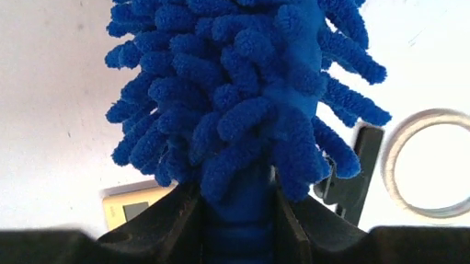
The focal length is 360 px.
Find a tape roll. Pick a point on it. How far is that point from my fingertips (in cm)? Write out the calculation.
Where the fingertips would meet: at (238, 169), depth ≈ 14.9 cm
Tape roll: at (433, 117), depth ≈ 29.2 cm
Forward = object depth − fingertip depth = 29.2 − 14.9 = 14.3 cm
Right of the fingertips ≈ 15.7 cm
Down from the fingertips ≈ -2.5 cm
Total distance = √(forward² + right² + down²) = √(14.3² + 15.7² + (-2.5)²) = 21.4 cm
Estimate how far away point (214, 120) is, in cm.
10.4
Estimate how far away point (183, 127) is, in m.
0.108
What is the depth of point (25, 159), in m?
0.321
